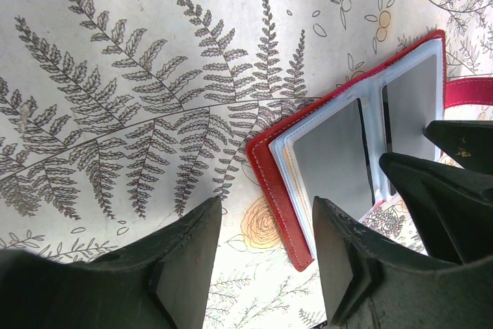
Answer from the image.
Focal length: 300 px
(1) gripper pushed 0.21 metres where it points... still short of the red cover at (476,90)? Return a boolean.
Solution: false
(2) Which side would I find the red cover on relative to my fingers, left or right?
Solution: right
